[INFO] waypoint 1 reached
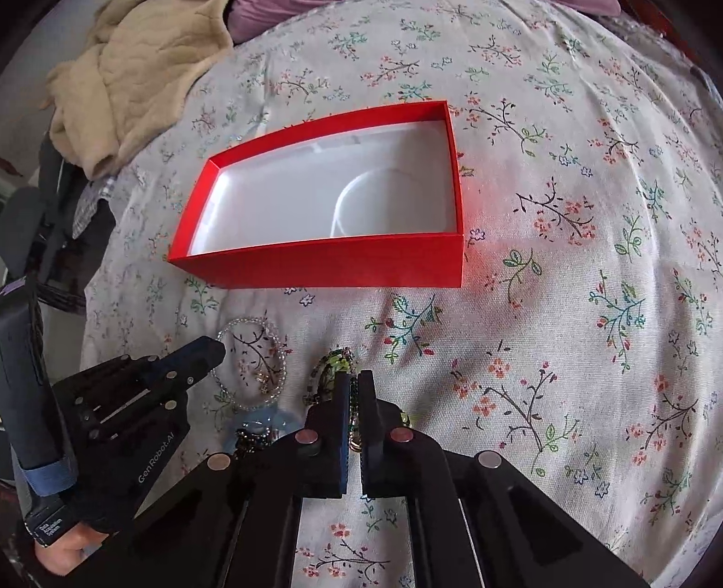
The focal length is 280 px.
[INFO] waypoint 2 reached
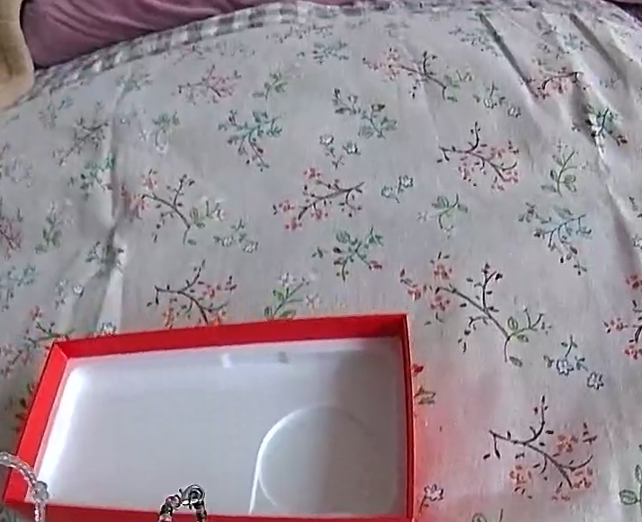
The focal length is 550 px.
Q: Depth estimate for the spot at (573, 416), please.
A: 25 centimetres
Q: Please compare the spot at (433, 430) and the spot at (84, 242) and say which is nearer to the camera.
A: the spot at (433, 430)
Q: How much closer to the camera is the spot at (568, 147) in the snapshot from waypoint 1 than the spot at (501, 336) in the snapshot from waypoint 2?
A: 14 centimetres
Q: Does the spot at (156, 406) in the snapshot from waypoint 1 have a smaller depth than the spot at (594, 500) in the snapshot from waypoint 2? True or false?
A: true
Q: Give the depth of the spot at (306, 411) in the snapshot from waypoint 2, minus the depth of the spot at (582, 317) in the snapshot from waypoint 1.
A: 12 centimetres
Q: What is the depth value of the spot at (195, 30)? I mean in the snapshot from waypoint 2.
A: 53 centimetres
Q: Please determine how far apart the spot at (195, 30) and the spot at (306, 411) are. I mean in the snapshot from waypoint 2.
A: 44 centimetres
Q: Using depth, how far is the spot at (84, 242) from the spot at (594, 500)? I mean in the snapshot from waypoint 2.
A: 38 centimetres
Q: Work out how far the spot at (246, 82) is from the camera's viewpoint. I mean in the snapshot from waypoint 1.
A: 28 centimetres
